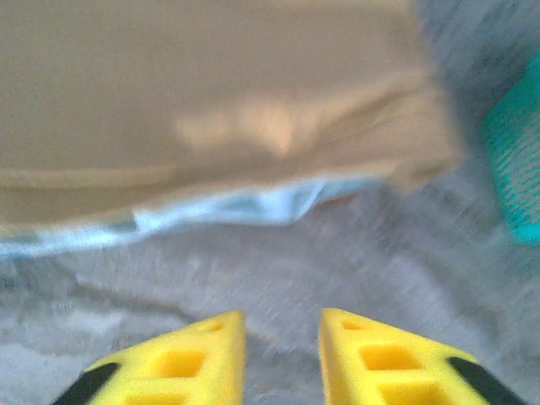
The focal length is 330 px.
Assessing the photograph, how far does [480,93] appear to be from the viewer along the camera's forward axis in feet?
1.749

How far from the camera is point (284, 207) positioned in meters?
0.266

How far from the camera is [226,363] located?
6.7cm

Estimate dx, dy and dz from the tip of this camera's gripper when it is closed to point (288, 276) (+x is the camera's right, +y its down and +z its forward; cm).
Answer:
(1.2, 3.2, 21.0)

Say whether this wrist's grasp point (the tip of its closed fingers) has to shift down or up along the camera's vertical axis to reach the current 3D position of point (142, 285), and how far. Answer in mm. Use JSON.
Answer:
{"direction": "down", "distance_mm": 29}

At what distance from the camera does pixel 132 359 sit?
0.065 m

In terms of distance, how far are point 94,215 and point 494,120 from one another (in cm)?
53.3

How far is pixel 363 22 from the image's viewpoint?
0.758ft

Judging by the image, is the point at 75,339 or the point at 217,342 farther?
the point at 75,339

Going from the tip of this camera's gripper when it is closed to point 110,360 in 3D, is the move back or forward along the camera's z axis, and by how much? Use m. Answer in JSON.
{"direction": "back", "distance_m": 0.028}

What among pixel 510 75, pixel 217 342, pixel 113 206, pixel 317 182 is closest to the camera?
pixel 217 342

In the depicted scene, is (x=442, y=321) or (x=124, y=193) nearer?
(x=124, y=193)

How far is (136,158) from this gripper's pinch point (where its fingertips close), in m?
0.105

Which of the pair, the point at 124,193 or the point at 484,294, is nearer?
the point at 124,193

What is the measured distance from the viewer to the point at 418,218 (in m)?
0.389

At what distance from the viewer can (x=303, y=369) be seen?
0.280m

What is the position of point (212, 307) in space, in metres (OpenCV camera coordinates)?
(-0.050, 0.085, 0.269)

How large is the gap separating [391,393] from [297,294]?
24.8 centimetres

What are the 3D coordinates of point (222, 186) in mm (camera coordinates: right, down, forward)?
(-27, -8, 170)

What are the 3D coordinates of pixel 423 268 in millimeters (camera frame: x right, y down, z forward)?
(166, 73, 367)

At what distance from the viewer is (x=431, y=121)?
22.4 cm

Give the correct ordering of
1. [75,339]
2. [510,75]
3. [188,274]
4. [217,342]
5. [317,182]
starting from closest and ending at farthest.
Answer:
[217,342], [317,182], [75,339], [188,274], [510,75]

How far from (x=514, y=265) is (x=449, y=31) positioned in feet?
1.078

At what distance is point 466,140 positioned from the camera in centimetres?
47.5

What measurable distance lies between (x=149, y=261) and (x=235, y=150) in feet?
0.452

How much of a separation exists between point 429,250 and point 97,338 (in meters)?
0.341

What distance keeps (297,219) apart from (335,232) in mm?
43
